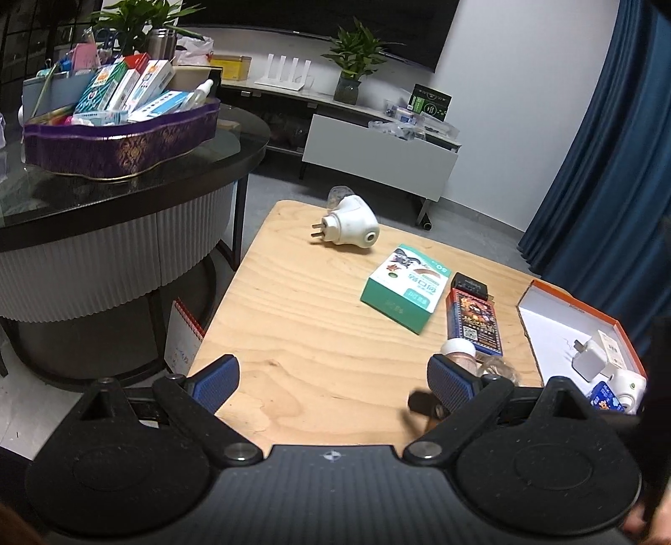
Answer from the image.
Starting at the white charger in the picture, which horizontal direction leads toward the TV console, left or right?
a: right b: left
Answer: b
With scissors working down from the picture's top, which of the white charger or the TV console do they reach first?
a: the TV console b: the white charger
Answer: a
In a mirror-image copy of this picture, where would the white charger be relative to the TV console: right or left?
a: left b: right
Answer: a
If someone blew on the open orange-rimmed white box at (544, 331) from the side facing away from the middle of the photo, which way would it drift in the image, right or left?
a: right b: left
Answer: b
